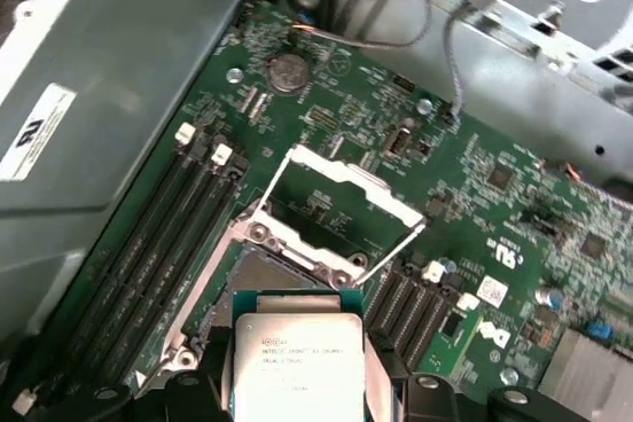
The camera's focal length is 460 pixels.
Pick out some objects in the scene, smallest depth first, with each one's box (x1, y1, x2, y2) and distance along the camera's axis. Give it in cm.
1. silver heatsink: [539, 330, 633, 422]; 21.3 cm
2. black RAM slot: [389, 286, 431, 358]; 22.2 cm
3. metal CPU socket bracket: [234, 144, 427, 288]; 22.2 cm
4. black RAM slot: [403, 295, 450, 370]; 22.2 cm
5. black RAM slot: [366, 272, 400, 328]; 22.3 cm
6. black RAM slot: [375, 275, 416, 334]; 22.3 cm
7. black RAM slot: [100, 178, 237, 383]; 22.6 cm
8. black RAM slot: [79, 165, 217, 374]; 22.7 cm
9. green motherboard: [30, 3, 633, 401]; 23.1 cm

